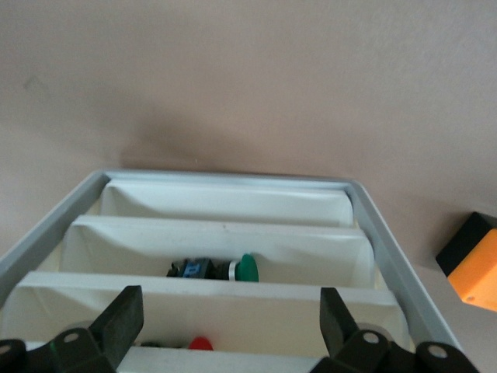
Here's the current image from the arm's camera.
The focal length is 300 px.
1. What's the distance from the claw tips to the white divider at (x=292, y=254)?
From the fingertips, the distance to the white divider at (x=292, y=254) comes to 0.108m.
